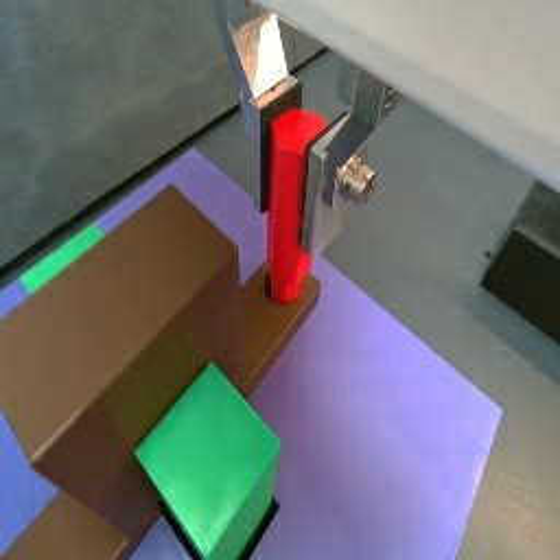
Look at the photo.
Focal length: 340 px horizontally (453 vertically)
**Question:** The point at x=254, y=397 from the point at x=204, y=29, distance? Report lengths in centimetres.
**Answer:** 31 centimeters

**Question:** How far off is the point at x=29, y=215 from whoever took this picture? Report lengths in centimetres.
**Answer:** 26 centimeters

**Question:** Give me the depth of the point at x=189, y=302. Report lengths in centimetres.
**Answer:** 9 centimeters

